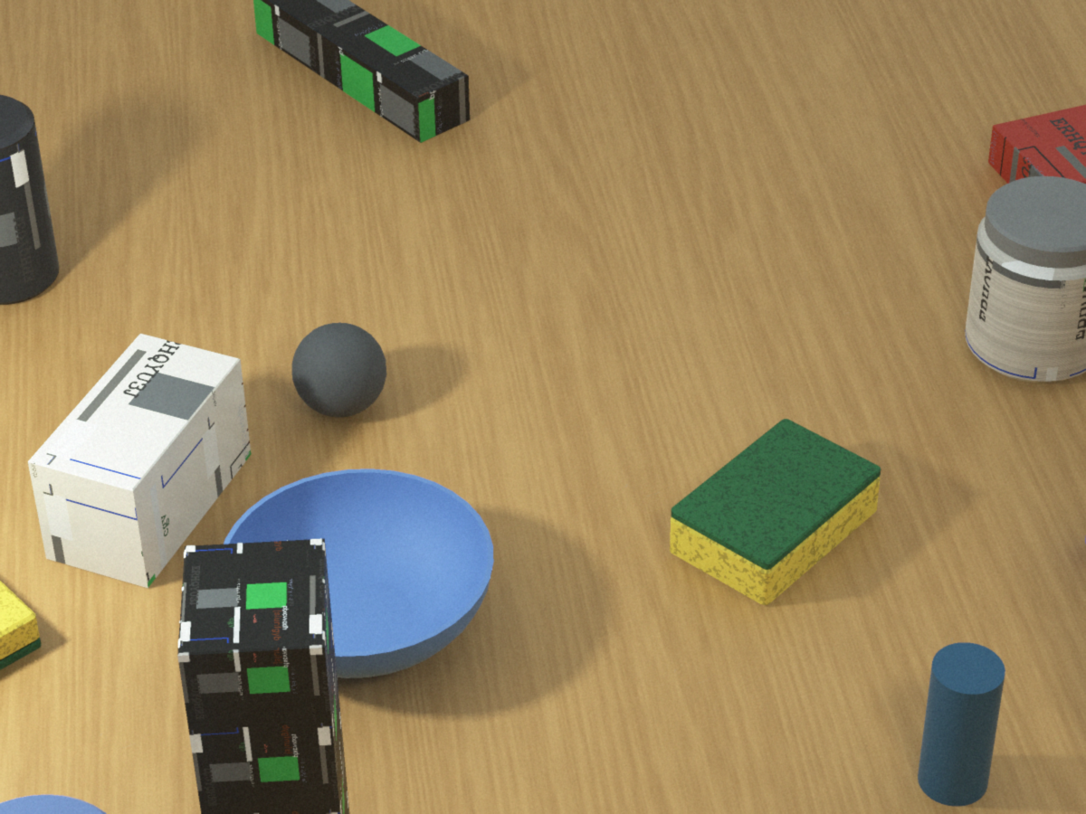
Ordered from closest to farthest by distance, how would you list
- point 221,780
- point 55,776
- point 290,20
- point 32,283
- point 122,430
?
point 221,780 → point 55,776 → point 122,430 → point 32,283 → point 290,20

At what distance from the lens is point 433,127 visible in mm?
1703

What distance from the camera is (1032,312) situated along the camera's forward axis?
145.1 cm

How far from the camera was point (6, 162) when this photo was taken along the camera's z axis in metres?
1.496

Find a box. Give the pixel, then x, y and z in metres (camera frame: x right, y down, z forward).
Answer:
[141,459], at (-0.218, 0.029, 1.329)

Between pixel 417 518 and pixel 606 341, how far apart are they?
8.80 inches

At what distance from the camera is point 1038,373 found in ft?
4.848

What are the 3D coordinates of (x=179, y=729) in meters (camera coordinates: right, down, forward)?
(-0.190, 0.168, 1.274)

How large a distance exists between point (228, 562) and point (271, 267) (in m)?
0.525

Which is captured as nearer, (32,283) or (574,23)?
(32,283)

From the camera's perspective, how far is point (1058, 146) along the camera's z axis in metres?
1.633

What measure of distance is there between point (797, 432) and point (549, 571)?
6.56 inches

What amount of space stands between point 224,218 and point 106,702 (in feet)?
1.463

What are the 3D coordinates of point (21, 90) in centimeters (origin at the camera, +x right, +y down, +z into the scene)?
(-37.6, -22.8, 176.2)

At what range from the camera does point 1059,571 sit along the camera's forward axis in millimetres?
1360

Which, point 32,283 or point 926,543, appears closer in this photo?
point 926,543

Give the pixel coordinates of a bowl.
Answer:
[384,561]

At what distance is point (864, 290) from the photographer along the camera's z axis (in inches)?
61.58

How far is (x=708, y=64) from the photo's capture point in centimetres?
177.9
